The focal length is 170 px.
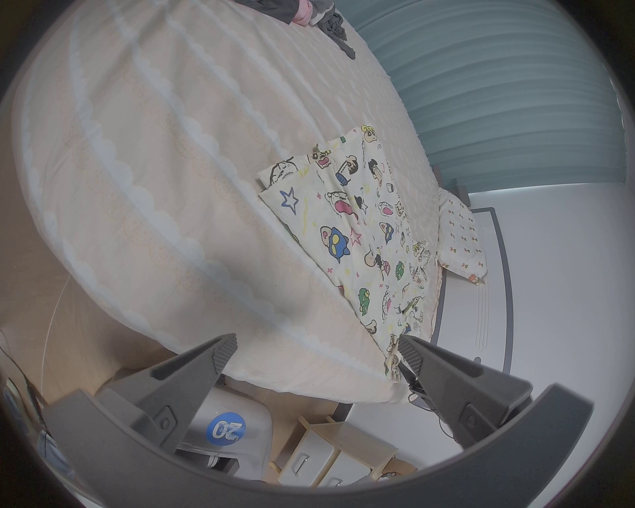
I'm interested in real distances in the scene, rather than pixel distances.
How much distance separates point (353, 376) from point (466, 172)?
75.02 inches

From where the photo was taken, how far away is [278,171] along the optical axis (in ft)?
0.521

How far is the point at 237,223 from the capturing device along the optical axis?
14.7 cm

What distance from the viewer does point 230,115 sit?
138 mm

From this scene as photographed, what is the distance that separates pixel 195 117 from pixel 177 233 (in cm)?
11.3

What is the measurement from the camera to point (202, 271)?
0.412 feet

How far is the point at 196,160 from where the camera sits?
119 millimetres

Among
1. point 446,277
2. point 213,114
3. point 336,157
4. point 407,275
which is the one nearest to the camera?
point 213,114

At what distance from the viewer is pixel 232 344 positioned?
3.49 inches

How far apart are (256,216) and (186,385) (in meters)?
0.144

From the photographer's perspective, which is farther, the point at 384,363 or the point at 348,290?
the point at 384,363

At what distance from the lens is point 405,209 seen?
1.550 feet

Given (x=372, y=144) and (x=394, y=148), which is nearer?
(x=372, y=144)

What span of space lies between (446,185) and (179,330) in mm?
2059

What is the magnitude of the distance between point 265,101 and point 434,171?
1702 millimetres

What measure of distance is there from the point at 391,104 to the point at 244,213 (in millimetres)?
854

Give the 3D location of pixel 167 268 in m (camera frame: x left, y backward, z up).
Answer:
(0.115, -0.107, -0.011)

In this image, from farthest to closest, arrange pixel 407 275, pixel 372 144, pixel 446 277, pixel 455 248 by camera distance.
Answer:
pixel 446 277 > pixel 455 248 > pixel 407 275 > pixel 372 144

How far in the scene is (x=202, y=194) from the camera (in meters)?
0.125

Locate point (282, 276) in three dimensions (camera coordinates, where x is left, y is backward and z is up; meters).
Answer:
(0.036, -0.179, -0.024)

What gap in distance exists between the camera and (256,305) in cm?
15.7

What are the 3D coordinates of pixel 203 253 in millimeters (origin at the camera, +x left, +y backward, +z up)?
(93, -127, 0)

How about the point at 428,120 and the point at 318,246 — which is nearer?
the point at 318,246
